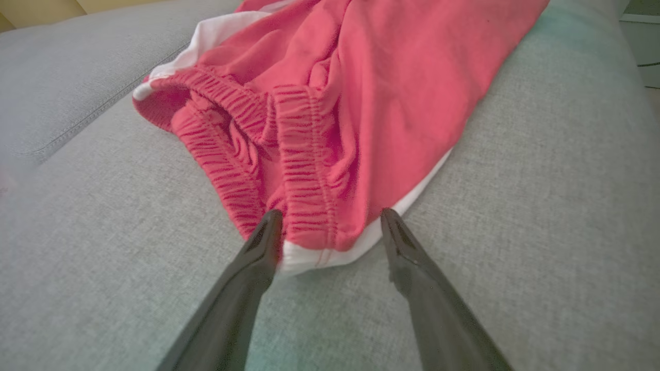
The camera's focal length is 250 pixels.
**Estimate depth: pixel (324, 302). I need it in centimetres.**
Its depth is about 9.7 centimetres.

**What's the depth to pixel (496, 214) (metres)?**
Around 0.111 metres.

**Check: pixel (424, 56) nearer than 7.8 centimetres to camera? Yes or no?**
no

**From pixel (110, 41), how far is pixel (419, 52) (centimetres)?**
They're about 60.8 centimetres apart.

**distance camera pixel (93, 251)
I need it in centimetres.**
It's roughly 12.6 centimetres from the lens.

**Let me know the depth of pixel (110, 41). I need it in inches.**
Its depth is about 18.2 inches.

